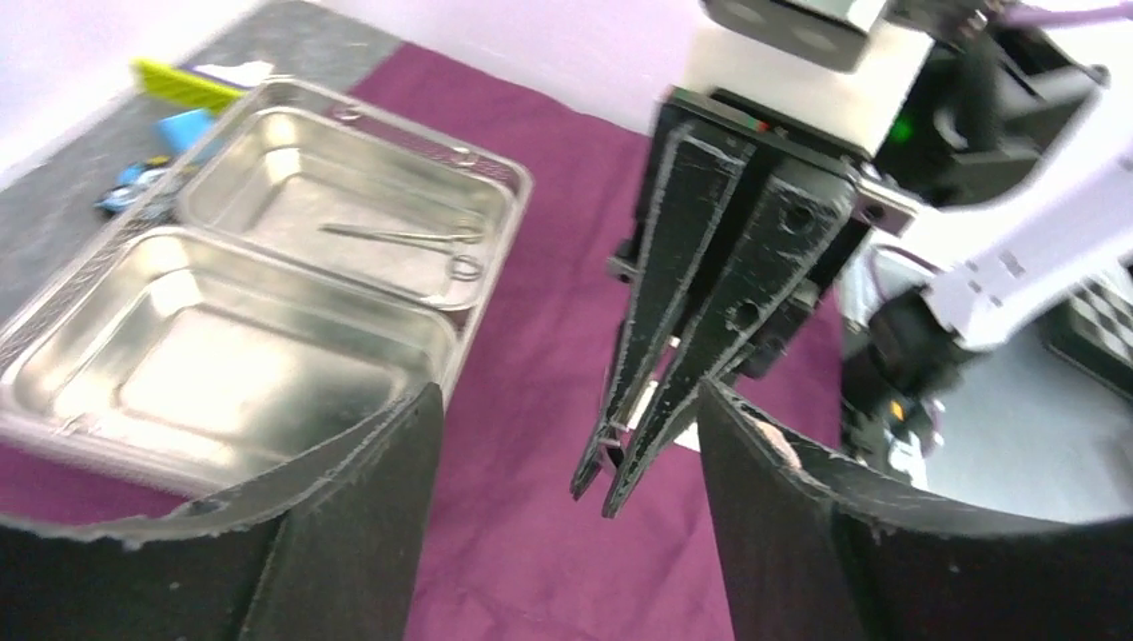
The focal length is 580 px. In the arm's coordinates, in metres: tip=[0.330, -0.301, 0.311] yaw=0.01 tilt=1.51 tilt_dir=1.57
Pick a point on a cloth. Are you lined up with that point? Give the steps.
Cloth: at (540, 573)
Going straight down, the gripper lands at: (455, 604)
Error right in the picture ≈ 0.057 m
Error up in the picture ≈ 0.023 m
Picture right, in the arm's axes = (cos(yaw), sin(yaw)) = (cos(0.01), sin(0.01)) = (1.000, 0.010)
Picture up, in the arm's axes = (-sin(yaw), cos(yaw)) = (-0.010, 1.000)
Move = error right × picture right + error up × picture up = 0.057 × (1.000, 0.010) + 0.023 × (-0.010, 1.000) = (0.057, 0.024) m
Goal = tip + move = (0.330, -0.301) + (0.057, 0.024) = (0.387, -0.277) m
Distance to move = √(0.057² + 0.024²) = 0.062 m
Lined up (within 0.02 m)? 0.062 ≥ 0.02, so no
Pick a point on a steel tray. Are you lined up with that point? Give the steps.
Steel tray: at (222, 354)
Going straight down, the gripper lands at: (455, 604)
Error right in the picture ≈ -0.188 m
Error up in the picture ≈ 0.155 m
Picture right, in the arm's axes = (cos(yaw), sin(yaw)) = (cos(0.01), sin(0.01)) = (1.000, 0.010)
Picture up, in the arm's axes = (-sin(yaw), cos(yaw)) = (-0.010, 1.000)
Move = error right × picture right + error up × picture up = -0.188 × (1.000, 0.010) + 0.155 × (-0.010, 1.000) = (-0.190, 0.153) m
Goal = tip + move = (0.330, -0.301) + (-0.190, 0.153) = (0.140, -0.148) m
Distance to move = √((-0.190)² + 0.153²) = 0.244 m
Lined up (within 0.02 m)? 0.244 ≥ 0.02, so no
